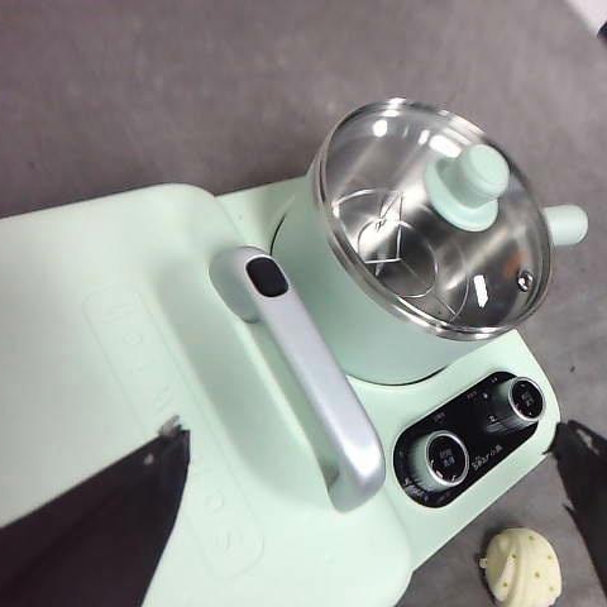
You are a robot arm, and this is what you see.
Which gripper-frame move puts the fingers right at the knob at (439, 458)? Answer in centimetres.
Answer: right by 3.7, then down by 13.4, then forward by 18.3
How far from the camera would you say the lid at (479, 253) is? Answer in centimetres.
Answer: 35.9
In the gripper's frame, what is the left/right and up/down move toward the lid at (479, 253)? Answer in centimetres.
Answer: right by 6.5, then down by 2.5
